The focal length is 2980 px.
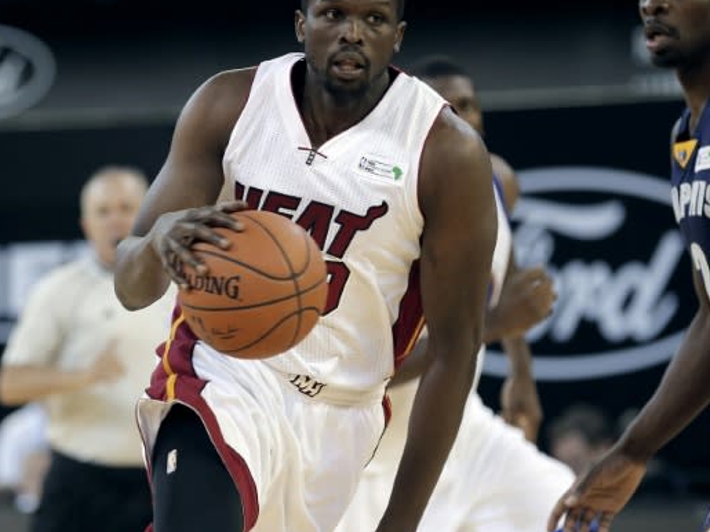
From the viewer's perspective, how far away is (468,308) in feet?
23.6

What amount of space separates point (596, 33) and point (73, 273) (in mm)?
10706

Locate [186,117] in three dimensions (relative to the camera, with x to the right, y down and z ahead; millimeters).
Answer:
(-411, -362, 7266)

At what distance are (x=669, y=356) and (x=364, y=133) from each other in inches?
359

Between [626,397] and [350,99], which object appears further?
[626,397]

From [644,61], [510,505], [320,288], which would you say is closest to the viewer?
[320,288]

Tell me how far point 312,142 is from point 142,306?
0.66 meters

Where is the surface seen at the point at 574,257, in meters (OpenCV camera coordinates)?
(1.22, -0.05, 16.62)

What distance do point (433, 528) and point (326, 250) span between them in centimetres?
266

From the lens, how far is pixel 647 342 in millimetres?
16273

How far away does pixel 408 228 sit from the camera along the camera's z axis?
7.25 metres

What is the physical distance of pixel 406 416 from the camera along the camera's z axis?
9.52 m

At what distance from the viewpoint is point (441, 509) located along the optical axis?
9708mm

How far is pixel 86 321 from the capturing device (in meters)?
12.2

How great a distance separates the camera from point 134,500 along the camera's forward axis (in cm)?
1152

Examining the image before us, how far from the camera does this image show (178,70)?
24.8 metres

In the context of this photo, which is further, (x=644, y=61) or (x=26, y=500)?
(x=644, y=61)

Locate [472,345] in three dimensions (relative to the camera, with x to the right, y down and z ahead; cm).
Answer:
(29, 19, 725)

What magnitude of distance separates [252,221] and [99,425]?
5.48 meters

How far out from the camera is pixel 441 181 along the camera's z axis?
7.15 meters

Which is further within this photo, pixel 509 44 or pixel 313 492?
pixel 509 44

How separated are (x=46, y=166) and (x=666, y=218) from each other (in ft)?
13.9

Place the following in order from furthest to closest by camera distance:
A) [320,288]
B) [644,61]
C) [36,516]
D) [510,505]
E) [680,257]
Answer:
[644,61], [680,257], [36,516], [510,505], [320,288]
